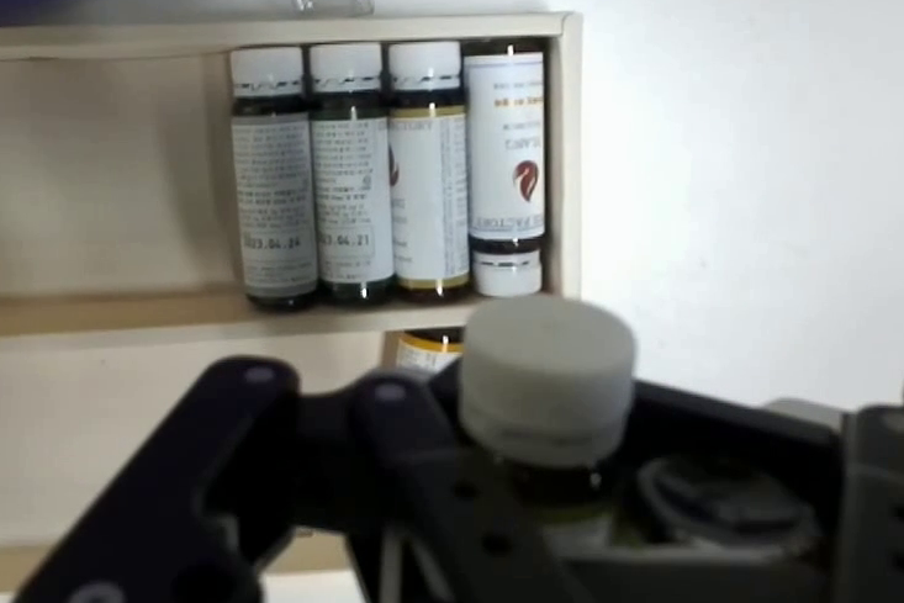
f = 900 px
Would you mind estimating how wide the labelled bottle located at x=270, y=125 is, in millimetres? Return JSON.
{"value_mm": 23}
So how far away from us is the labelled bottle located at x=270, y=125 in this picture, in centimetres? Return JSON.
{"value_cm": 27.2}
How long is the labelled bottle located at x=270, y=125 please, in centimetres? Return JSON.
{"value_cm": 8.0}
